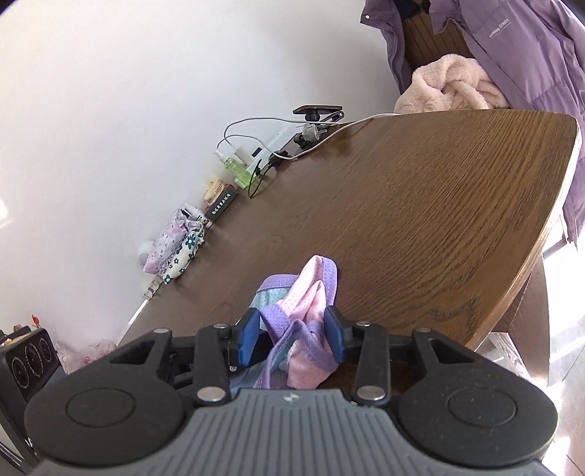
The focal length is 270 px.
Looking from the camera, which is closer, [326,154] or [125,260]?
[326,154]

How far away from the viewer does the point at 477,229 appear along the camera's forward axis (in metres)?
0.127

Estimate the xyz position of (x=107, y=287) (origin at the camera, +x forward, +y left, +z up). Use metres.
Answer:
(0.813, 0.667, -0.140)

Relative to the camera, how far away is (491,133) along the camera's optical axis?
0.505 ft

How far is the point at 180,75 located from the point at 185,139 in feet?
0.691

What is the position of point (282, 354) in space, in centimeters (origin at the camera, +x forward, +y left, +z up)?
(12.7, 0.5, -5.2)

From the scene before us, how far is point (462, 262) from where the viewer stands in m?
0.124

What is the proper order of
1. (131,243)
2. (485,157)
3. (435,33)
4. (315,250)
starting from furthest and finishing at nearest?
(131,243) > (435,33) > (315,250) > (485,157)

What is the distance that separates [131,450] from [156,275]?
89.3cm

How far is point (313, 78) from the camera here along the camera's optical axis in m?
0.760

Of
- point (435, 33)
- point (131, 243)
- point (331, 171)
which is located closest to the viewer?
point (331, 171)

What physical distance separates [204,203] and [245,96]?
14.08 inches

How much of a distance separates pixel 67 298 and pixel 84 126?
63.7 centimetres

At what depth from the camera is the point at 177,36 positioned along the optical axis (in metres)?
0.599

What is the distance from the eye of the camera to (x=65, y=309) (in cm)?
78.3

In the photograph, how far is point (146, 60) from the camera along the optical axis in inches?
23.73

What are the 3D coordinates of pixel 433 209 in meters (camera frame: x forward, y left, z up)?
(0.163, -0.093, 0.025)

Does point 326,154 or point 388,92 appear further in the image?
point 388,92

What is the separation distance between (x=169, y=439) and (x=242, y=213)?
1.736 ft

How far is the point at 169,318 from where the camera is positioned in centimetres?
47.4

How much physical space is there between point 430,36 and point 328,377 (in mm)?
754

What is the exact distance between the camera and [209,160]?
2.549ft

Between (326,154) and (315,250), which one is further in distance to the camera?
(326,154)
